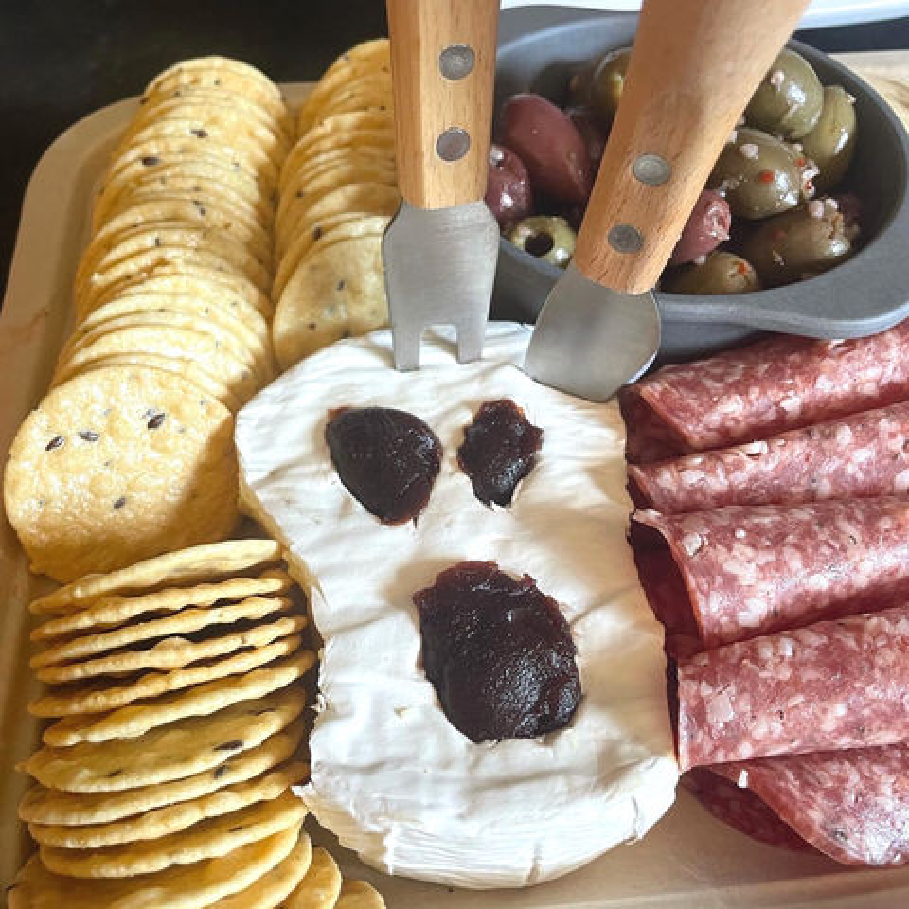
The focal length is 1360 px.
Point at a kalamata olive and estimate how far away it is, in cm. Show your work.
Location: (548, 148)
Edge pixels: (512, 97), (584, 203)
Apparent size = √((584 − 512)² + (203 − 97)²) = 128 px
Physical size ≈ 2.8 cm
Depth = focal length × physical size ÷ apparent size = 1360 × 2.8 ÷ 128 = 29.7 cm
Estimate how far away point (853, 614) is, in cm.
25.6
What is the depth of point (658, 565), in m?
0.271
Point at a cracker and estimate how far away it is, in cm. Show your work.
Location: (163, 790)
Edge pixels: (19, 817), (296, 748)
Apparent size = √((296 − 19)² + (817 − 748)²) = 285 px
Physical size ≈ 5.0 cm
Depth = focal length × physical size ÷ apparent size = 1360 × 5.0 ÷ 285 = 23.9 cm
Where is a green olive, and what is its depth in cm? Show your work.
Location: (800, 243)
Edge pixels: (754, 264), (845, 224)
Apparent size = √((845 − 754)² + (264 − 224)²) = 99 px
Physical size ≈ 2.1 cm
Depth = focal length × physical size ÷ apparent size = 1360 × 2.1 ÷ 99 = 28.8 cm
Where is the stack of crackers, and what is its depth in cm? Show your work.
Location: (336, 209)
Edge pixels: (309, 353), (362, 46)
Apparent size = √((362 − 309)² + (353 − 46)²) = 312 px
Physical size ≈ 6.9 cm
Depth = focal length × physical size ÷ apparent size = 1360 × 6.9 ÷ 312 = 30.1 cm
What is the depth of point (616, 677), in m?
0.248
